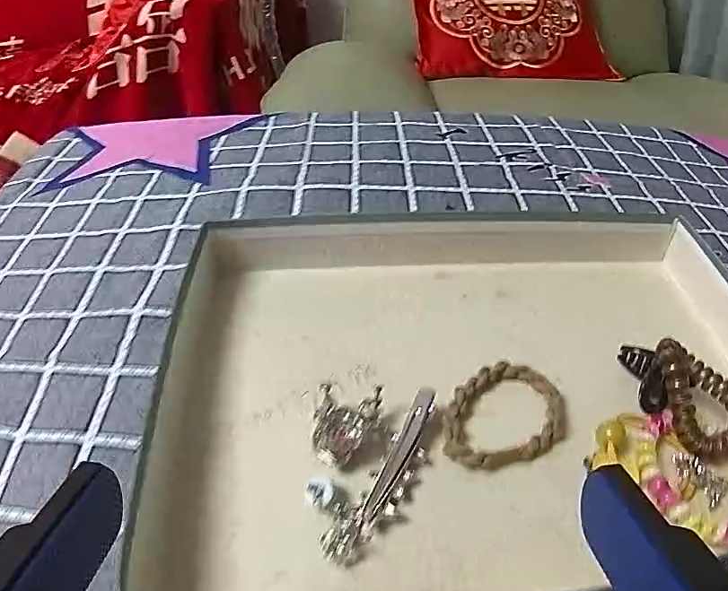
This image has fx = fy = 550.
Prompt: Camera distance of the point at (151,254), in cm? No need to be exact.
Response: About 33 centimeters.

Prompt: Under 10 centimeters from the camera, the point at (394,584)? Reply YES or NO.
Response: NO

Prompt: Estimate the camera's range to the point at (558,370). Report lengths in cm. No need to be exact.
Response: I'd say 26 centimeters.

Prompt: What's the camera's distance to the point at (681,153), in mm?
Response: Around 479 millimeters.

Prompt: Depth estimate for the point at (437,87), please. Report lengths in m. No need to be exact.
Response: It's 0.94 meters away.

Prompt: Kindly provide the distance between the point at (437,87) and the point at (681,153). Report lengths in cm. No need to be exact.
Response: 55 centimeters

